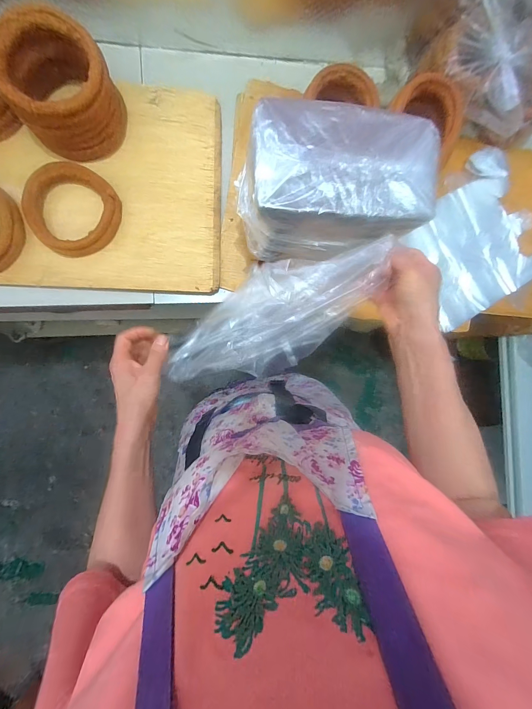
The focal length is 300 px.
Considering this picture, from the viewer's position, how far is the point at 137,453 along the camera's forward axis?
348 mm

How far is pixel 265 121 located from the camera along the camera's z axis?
1.243 feet

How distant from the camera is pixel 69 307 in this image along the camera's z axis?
65.2cm

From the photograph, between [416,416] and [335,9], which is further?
[335,9]

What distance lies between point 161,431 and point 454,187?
1304mm

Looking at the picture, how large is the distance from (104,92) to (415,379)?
0.66 m

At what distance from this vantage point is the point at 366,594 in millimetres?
170

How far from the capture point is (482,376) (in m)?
1.35

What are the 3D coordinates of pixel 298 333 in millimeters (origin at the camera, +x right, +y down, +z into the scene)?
(41, -27, 379)

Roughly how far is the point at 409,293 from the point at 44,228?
611 millimetres

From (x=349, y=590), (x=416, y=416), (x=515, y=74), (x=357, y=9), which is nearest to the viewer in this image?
(x=349, y=590)

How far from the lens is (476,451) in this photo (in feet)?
1.03

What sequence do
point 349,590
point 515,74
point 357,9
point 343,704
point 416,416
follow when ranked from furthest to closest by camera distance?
1. point 357,9
2. point 515,74
3. point 416,416
4. point 349,590
5. point 343,704

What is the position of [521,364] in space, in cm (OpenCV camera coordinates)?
(88.3, 3.5, 103.4)

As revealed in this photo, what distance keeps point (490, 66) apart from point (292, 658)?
90.0cm

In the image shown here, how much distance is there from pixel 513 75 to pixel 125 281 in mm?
834

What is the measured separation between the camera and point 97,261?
1.854 ft

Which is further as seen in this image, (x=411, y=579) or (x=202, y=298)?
(x=202, y=298)

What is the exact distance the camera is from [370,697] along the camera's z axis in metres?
0.14

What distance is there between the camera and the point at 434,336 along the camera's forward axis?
1.048 feet

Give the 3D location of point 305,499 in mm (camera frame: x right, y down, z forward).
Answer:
(31, 114, 231)

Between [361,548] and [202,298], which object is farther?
[202,298]

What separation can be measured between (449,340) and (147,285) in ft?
4.81
